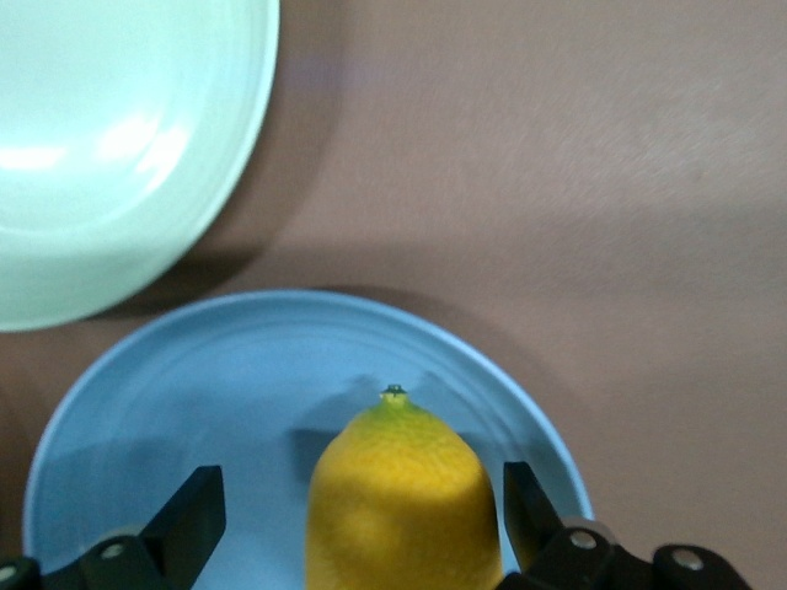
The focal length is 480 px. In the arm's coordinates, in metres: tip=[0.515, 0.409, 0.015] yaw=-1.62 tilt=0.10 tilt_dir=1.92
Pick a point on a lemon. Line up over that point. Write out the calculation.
Lemon: at (401, 503)
Where the gripper would land: (365, 470)
Error right in the picture: about 0.015 m
Error up in the picture: about 0.011 m (as if seen from straight overhead; perspective puts the point's pixel below the landing spot)
Picture right, in the arm's axes = (cos(yaw), sin(yaw)) = (cos(-1.62), sin(-1.62)) = (-0.049, -0.999)
Picture up, in the arm's axes = (-sin(yaw), cos(yaw)) = (0.999, -0.049)
Move = error right * picture right + error up * picture up = 0.015 * (-0.049, -0.999) + 0.011 * (0.999, -0.049) = (0.010, -0.016) m
Goal = tip + move = (0.515, 0.409) + (0.010, -0.016) = (0.525, 0.393) m
Distance to move = sqrt(0.010^2 + (-0.016)^2) = 0.019 m
Lined up before moving (within 0.02 m)? 0.019 < 0.02, so yes
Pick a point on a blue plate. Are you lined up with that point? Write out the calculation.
Blue plate: at (186, 406)
Where the gripper would land: (365, 470)
Error right in the picture: about -0.066 m
Error up in the picture: about 0.019 m
Picture right, in the arm's axes = (cos(yaw), sin(yaw)) = (cos(-1.62), sin(-1.62)) = (-0.049, -0.999)
Picture up, in the arm's axes = (-sin(yaw), cos(yaw)) = (0.999, -0.049)
Move = error right * picture right + error up * picture up = -0.066 * (-0.049, -0.999) + 0.019 * (0.999, -0.049) = (0.022, 0.065) m
Goal = tip + move = (0.515, 0.409) + (0.022, 0.065) = (0.537, 0.474) m
Distance to move = sqrt(0.022^2 + 0.065^2) = 0.069 m
Lined up (within 0.02 m)? 0.069 >= 0.02, so no
